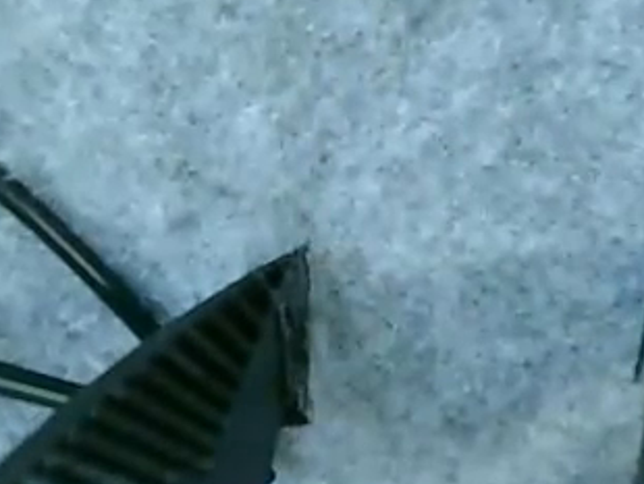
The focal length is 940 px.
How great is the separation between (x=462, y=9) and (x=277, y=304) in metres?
0.04

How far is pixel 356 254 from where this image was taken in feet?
0.42

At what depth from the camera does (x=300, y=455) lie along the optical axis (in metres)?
0.15

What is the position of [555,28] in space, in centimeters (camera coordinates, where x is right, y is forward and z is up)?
(2.8, 11.1, 2.6)

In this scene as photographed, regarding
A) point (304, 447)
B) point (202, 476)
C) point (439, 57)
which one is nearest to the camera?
point (202, 476)

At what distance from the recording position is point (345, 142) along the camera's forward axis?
4.81 inches

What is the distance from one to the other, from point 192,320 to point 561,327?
2.02 inches

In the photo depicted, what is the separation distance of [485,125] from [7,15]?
63mm

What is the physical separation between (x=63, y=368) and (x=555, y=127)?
0.08 m

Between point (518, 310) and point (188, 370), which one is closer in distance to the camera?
point (188, 370)

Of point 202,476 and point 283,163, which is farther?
point 283,163

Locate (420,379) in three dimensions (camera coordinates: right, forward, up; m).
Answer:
(0.014, 0.138, -0.020)

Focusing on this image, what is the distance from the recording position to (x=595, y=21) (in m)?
0.11

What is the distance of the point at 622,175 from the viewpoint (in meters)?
0.12

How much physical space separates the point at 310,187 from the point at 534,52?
0.04 metres

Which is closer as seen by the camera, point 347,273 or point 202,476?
point 202,476

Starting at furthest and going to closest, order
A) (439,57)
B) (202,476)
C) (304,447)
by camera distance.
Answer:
(304,447)
(439,57)
(202,476)

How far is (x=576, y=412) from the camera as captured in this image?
137 millimetres

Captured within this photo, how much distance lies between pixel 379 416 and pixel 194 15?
65mm

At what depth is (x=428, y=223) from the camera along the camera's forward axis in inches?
4.94

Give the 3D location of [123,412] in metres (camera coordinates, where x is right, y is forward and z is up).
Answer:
(-0.020, 0.100, -0.017)

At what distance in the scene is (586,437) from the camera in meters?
0.14

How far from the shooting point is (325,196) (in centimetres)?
12.6
